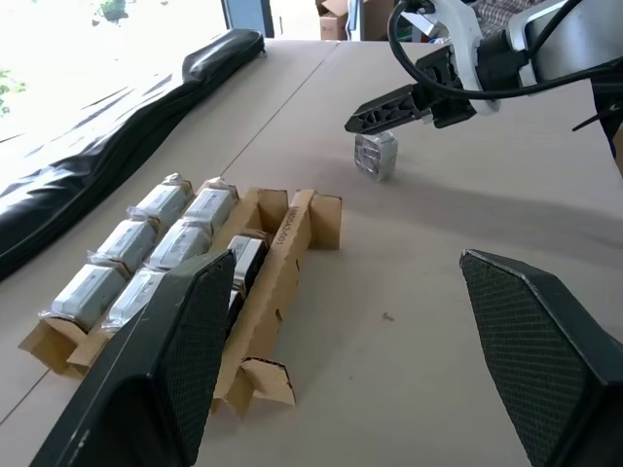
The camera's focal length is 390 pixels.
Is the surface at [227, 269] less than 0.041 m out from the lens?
nope
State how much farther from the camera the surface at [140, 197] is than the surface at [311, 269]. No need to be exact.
About 0.09 m.
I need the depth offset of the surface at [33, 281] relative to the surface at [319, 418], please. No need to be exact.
The surface at [33, 281] is 0.09 m farther back.
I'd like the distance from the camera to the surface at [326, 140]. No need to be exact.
Close to 0.44 m.
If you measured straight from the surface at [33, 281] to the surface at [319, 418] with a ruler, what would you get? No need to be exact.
It comes to 0.26 m.
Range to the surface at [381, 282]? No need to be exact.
Around 0.29 m.
